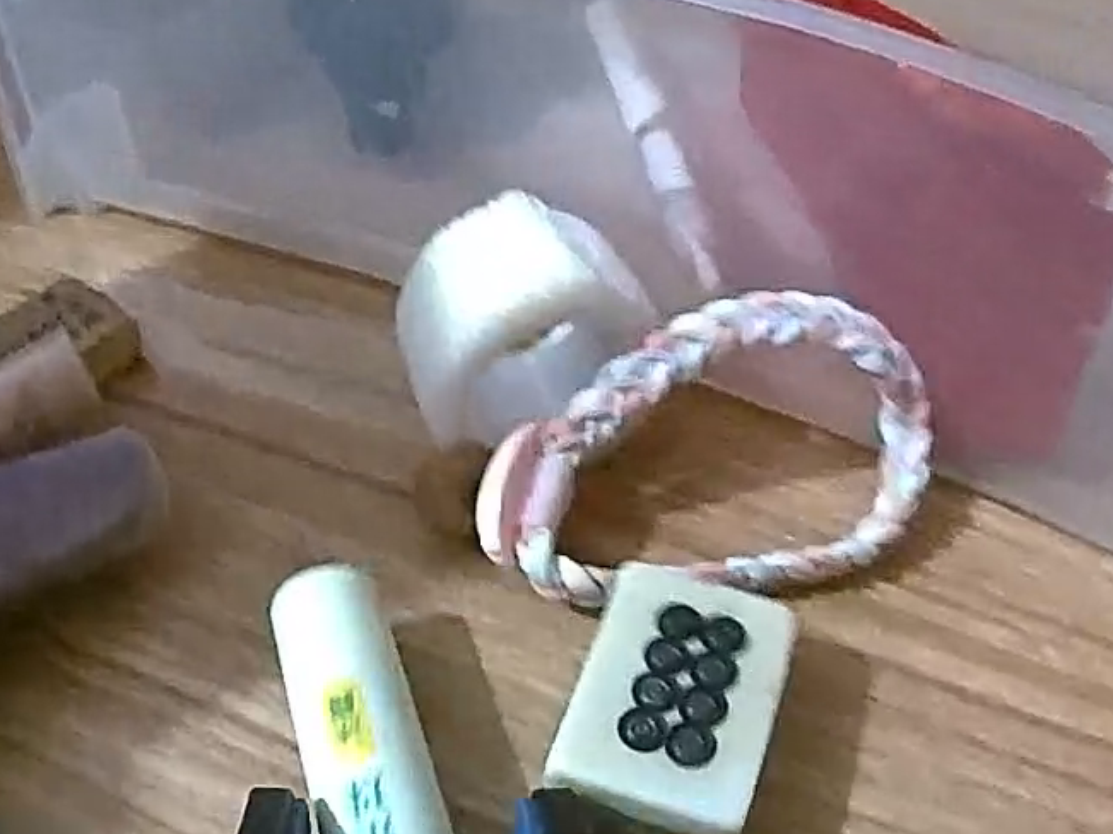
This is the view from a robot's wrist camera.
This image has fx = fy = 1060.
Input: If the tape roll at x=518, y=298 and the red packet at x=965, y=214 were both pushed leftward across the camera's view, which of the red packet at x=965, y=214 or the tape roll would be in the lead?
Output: the tape roll
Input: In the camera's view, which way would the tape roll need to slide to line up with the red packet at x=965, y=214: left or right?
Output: right
